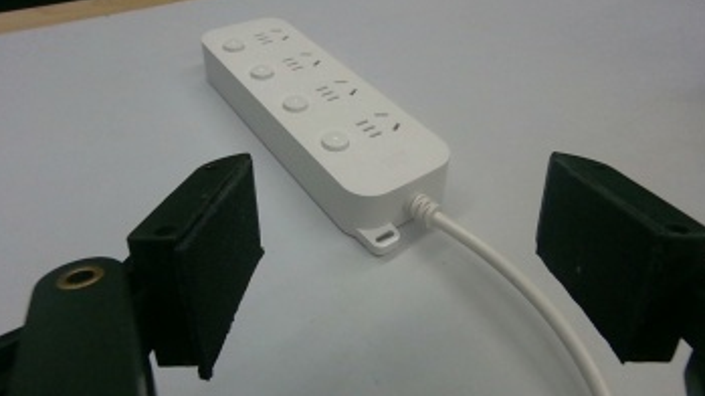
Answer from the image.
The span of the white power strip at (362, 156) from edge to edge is 7 centimetres.
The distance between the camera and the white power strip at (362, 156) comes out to 23 centimetres.
